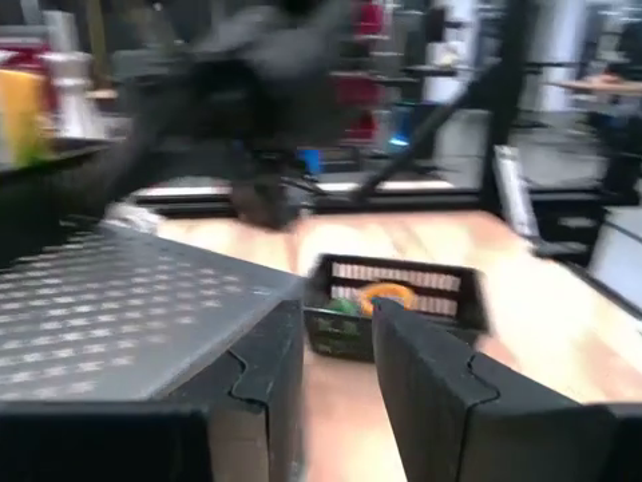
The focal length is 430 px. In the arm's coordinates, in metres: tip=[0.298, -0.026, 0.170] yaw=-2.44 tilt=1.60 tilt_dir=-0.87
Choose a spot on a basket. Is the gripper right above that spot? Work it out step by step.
Basket: at (444, 285)
Where the gripper would land: (341, 453)
Gap right in the picture ≈ 0.121 m
Gap up in the picture ≈ 0.284 m
Picture right, in the arm's axes = (cos(yaw), sin(yaw)) = (cos(-2.44), sin(-2.44)) = (-0.764, -0.645)
Picture up, in the arm's axes = (-sin(yaw), cos(yaw)) = (0.645, -0.764)
Move = gap right × picture right + gap up × picture up = 0.121 × (-0.764, -0.645) + 0.284 × (0.645, -0.764) = (0.091, -0.295) m
Target = tip + move = (0.298, -0.026) + (0.091, -0.295) = (0.389, -0.321) m
Distance to move = √(0.091² + (-0.295)²) = 0.309 m
Lined up (within 0.02 m)? 0.309 ≥ 0.02, so no
